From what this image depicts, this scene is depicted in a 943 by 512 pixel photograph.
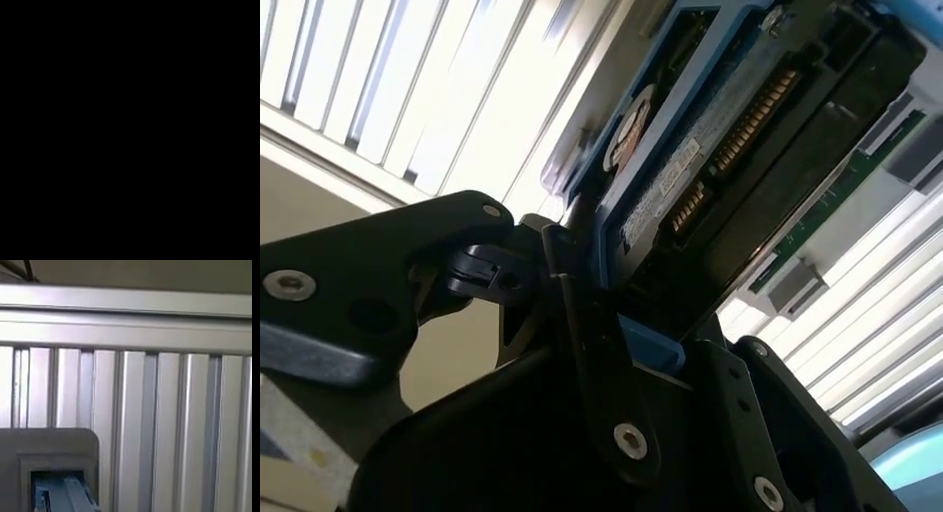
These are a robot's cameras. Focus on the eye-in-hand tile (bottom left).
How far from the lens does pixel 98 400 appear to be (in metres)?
0.301

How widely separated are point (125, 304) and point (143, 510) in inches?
5.18

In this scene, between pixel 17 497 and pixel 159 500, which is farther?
pixel 159 500

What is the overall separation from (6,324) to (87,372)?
5.9 cm

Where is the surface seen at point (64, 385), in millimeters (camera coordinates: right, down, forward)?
(-38, 0, 296)

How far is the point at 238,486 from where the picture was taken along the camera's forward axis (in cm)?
32.0

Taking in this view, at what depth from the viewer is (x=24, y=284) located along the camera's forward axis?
0.982 ft

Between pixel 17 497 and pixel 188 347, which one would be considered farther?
pixel 188 347

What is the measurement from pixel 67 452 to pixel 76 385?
4.3 centimetres

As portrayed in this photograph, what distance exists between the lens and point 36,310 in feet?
0.975

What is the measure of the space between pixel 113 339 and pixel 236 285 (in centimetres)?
97.7

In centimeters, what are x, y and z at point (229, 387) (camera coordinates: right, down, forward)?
(6.6, 0.2, 32.5)

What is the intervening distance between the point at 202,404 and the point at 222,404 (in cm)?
1.4

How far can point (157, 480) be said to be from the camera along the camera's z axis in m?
0.305

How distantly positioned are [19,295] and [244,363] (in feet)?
0.500

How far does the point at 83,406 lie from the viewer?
29.8cm

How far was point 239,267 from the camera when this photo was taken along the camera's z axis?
1.233m

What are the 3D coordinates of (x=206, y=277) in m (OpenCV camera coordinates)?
(0.185, -0.257, 1.211)

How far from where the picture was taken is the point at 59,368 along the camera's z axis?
29.6cm

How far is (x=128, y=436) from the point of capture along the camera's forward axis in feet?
0.996
